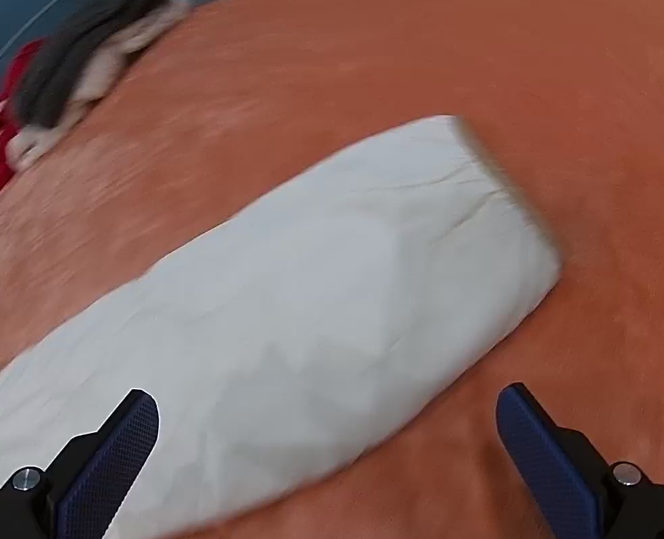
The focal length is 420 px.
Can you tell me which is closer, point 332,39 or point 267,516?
point 267,516

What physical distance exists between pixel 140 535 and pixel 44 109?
0.872 m

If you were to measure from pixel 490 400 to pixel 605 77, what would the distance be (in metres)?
0.205

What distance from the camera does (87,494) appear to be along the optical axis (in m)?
0.068

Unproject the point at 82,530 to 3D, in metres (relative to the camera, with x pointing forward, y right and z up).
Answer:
(0.063, -0.053, -0.056)

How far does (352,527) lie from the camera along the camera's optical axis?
0.127 metres

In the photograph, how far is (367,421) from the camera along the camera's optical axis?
0.459 feet

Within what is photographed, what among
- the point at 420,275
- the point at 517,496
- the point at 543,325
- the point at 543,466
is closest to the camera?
the point at 543,466

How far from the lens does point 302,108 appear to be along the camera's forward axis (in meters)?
0.311

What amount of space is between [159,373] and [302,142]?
18.1 cm

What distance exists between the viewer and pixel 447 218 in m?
0.167

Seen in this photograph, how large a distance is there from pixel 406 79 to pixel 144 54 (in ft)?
2.568

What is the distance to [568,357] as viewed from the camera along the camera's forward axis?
0.419 ft

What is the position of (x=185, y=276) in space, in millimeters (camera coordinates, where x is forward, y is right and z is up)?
(223, -82, -4)

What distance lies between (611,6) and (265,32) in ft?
1.356

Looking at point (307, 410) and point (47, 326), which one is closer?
point (307, 410)

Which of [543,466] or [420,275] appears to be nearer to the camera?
[543,466]

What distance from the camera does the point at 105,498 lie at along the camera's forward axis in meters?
0.076

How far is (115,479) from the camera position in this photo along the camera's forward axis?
0.271 ft

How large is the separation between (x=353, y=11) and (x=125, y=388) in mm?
428

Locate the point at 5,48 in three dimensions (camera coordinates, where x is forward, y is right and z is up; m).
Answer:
(1.032, -1.229, 0.836)

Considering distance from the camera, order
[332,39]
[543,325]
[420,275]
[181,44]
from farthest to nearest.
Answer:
[181,44] > [332,39] > [420,275] > [543,325]

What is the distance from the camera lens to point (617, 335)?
12.2cm
